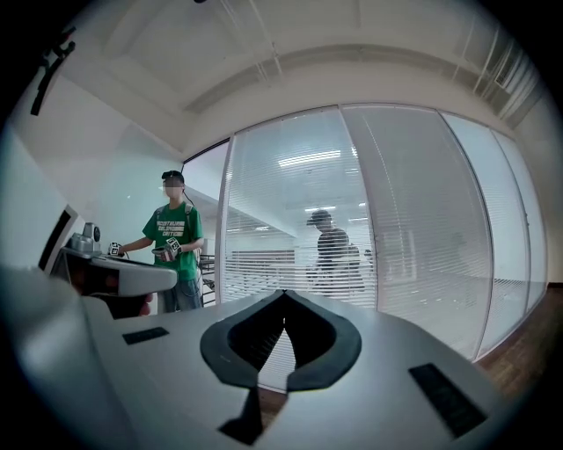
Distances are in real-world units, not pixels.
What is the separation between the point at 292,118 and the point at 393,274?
129.9 cm

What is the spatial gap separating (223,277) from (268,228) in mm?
474

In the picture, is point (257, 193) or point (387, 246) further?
point (257, 193)

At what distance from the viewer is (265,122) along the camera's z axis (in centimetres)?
100.6

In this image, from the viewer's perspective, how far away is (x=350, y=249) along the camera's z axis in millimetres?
637

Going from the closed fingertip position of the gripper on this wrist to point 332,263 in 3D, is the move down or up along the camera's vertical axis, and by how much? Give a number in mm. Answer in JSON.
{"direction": "down", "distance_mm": 156}

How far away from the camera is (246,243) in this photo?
833mm

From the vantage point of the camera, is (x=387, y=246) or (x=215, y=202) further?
(x=215, y=202)

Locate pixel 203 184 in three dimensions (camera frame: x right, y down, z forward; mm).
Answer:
(-737, -366, 1113)

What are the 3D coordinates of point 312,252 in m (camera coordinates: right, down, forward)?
(0.164, 0.159, 0.696)

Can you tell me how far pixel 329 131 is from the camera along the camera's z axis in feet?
2.656

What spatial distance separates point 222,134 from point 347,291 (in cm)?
169.9

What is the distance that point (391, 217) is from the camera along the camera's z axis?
0.590 meters

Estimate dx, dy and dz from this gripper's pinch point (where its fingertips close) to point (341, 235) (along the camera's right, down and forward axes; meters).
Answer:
(0.321, 0.015, 0.559)

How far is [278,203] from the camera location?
2.687 ft

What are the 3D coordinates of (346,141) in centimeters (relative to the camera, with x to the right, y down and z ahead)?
(42.7, -55.0, 75.6)

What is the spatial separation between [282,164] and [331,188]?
0.369 meters

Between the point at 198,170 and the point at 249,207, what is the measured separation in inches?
33.49

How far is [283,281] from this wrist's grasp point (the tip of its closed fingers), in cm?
66.5

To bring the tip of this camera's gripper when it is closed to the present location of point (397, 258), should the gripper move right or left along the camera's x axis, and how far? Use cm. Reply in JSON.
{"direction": "right", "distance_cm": 59.3}

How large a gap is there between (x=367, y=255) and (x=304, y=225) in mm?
369

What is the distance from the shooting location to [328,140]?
0.797 metres

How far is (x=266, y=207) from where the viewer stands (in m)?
0.837

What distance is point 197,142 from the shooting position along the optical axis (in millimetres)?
1320
